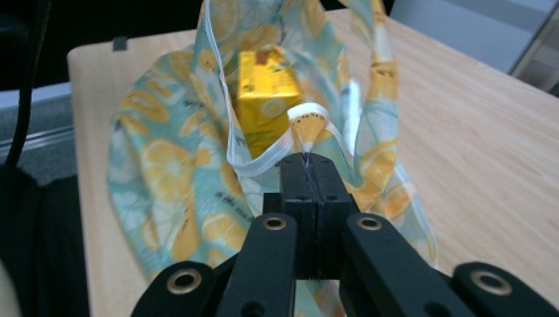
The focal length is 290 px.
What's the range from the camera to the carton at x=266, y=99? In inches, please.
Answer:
7.0 inches
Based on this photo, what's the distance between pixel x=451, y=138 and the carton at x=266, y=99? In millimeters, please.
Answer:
258 millimeters
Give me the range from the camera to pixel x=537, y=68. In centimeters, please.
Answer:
124.4 centimeters
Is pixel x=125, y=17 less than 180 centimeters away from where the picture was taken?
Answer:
yes
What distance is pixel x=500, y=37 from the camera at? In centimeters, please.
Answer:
119.6 centimeters
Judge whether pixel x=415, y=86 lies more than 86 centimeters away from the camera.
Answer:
no
